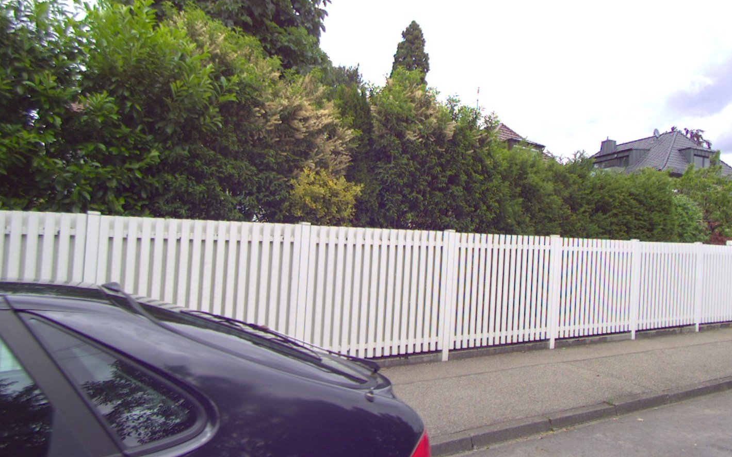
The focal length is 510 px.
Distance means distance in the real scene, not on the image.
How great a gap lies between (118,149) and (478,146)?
15.3 ft

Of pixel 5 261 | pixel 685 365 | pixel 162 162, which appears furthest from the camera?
pixel 685 365

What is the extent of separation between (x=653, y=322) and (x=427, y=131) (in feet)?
20.0

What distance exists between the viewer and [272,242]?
5.46 m

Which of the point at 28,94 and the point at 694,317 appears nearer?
the point at 28,94

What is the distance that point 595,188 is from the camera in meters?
9.48

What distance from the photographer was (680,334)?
30.3 feet

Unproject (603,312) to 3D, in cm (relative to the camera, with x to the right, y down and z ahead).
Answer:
(399, 137, 870)

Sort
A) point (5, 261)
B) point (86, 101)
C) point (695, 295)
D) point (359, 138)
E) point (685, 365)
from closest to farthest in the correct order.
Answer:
point (5, 261)
point (86, 101)
point (359, 138)
point (685, 365)
point (695, 295)

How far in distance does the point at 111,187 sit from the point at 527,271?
5736 millimetres

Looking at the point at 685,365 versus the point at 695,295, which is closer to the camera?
the point at 685,365

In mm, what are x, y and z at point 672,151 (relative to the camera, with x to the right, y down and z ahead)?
(25266, -6050, 43476)

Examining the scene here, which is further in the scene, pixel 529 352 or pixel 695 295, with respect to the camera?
pixel 695 295

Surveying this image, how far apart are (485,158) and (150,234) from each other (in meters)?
4.74

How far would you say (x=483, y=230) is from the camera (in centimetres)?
740

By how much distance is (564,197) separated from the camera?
30.5ft

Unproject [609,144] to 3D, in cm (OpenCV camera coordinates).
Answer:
(2373, -784, 5123)

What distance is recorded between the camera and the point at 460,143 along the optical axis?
703cm

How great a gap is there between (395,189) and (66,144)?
152 inches

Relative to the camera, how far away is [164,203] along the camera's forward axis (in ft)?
16.8

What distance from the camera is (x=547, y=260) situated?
7.94m

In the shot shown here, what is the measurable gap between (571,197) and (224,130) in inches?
251

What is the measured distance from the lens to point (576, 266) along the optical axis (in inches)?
331
